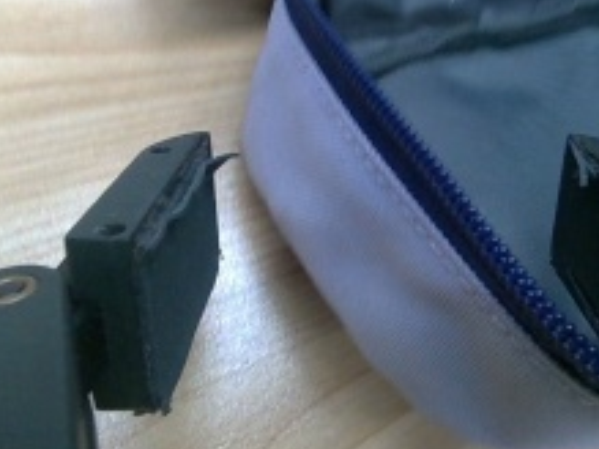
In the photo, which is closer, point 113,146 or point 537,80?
point 113,146

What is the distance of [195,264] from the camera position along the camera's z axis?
92 mm

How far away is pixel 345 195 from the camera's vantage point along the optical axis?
0.098m

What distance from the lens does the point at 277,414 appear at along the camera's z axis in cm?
12.2

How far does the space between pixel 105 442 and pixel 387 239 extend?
0.066m

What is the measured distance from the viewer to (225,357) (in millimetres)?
125

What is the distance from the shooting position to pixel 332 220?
114mm

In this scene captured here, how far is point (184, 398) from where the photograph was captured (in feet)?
0.395

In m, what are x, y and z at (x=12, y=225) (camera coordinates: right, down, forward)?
(-0.059, 0.000, 0.128)

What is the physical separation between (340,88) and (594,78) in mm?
109

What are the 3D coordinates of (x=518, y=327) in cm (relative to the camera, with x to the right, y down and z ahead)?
(2.9, 1.4, 7.9)

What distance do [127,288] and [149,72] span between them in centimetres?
8.9

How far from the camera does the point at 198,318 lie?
0.095m

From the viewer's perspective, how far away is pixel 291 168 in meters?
0.121

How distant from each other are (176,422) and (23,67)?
9.0cm

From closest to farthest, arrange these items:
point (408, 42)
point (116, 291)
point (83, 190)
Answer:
point (116, 291) → point (83, 190) → point (408, 42)

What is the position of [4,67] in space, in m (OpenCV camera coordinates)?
(-0.069, -0.037, 0.143)

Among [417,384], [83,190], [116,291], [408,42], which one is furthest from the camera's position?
[408,42]

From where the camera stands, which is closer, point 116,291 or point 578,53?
point 116,291

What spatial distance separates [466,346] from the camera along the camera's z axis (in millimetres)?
87

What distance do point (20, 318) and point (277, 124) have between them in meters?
0.067

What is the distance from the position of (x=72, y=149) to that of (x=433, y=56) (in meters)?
0.094
